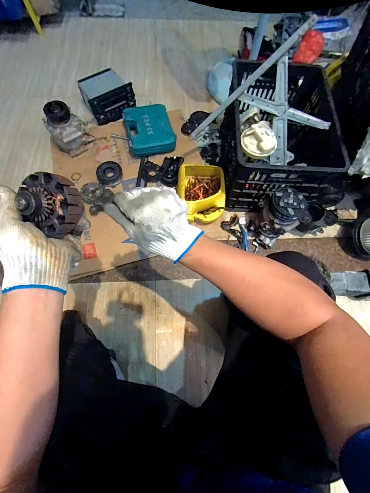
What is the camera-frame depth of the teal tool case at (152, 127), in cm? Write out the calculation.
Edge pixels: (143, 106), (154, 155)
Real span parallel to the image plane ≈ 22.8 cm
Span in the image = √((154 - 143)² + (155 - 106)²) = 50 px
Focal length ≈ 230 px
Depth = focal length × real span / span in the image = 230 × 22.8 / 50 = 104.9 cm
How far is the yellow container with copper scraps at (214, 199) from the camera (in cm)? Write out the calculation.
Edge pixels: (201, 164), (201, 224)
Real span parallel to the image plane ≈ 23.0 cm
Span in the image = 224 - 164 = 60 px
Depth = focal length × real span / span in the image = 230 × 23.0 / 60 = 88.2 cm
